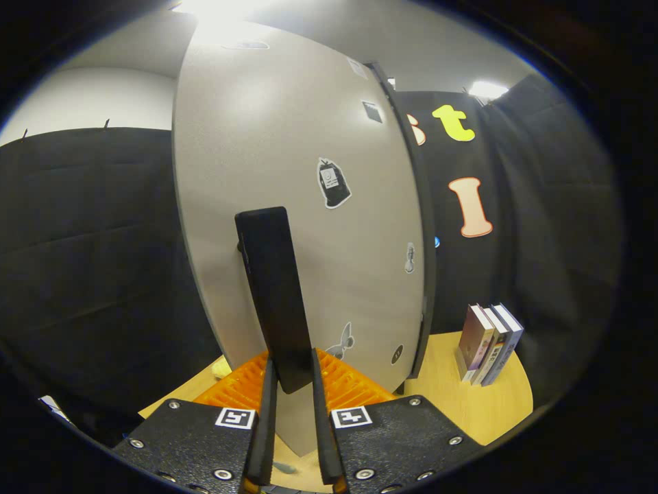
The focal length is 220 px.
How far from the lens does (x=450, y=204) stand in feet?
2.89

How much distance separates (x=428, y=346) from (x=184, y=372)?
3.719ft

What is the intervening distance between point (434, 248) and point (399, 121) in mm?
250

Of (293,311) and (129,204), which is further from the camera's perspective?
(129,204)

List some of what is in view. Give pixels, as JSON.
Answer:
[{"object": "cabinet door", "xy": [278, 137]}, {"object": "counter", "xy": [470, 405]}]

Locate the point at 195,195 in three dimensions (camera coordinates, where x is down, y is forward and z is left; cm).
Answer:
(-3.1, 9.7, 6.7)

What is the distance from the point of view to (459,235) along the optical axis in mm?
876

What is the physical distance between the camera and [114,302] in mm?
601

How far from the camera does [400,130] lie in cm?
31.2

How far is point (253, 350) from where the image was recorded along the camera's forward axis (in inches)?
4.84

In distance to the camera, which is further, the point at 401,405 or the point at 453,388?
the point at 453,388

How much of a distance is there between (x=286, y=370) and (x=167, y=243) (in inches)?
43.34

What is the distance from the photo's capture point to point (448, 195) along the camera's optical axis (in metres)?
0.88

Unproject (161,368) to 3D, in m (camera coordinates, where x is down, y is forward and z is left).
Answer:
(0.676, 0.698, 0.783)

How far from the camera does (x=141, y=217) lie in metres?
0.79

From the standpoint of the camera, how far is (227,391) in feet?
0.25

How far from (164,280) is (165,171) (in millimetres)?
683

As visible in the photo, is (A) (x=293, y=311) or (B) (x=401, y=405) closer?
(B) (x=401, y=405)
